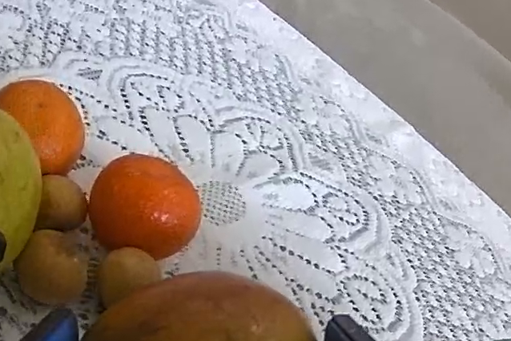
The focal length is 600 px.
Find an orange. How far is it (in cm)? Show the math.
Location: (142, 203)
Opposite edges: (89, 194), (200, 217)
Size in the image = √((200 − 89)² + (217 − 194)²) = 113 px
True size ≈ 4.5 cm
Distance = focal length × true size ÷ size in the image = 600 × 4.5 ÷ 113 = 23.9 cm
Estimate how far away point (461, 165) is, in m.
0.523
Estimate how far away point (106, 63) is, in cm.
36.3
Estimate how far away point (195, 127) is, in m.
0.356
